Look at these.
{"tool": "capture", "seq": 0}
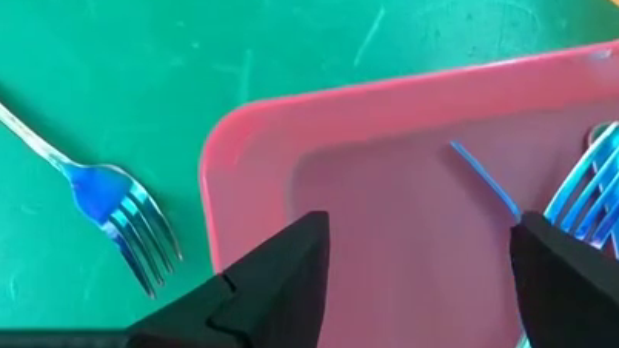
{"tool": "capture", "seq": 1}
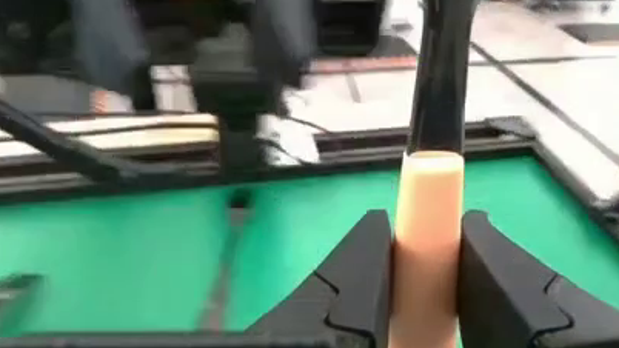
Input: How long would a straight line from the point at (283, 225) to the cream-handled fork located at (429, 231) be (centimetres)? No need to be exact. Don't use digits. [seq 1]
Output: forty-four centimetres
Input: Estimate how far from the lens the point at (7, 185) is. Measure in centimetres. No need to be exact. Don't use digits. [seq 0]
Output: twenty-three centimetres
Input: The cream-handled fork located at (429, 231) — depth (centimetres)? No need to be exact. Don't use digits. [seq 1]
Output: nine centimetres
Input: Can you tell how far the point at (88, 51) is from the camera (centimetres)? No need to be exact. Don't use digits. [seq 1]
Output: fifteen centimetres
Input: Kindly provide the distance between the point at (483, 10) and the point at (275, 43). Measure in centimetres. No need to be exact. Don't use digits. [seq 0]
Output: nine centimetres
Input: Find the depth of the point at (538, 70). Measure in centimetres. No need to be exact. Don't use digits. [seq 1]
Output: two hundred ninety-six centimetres
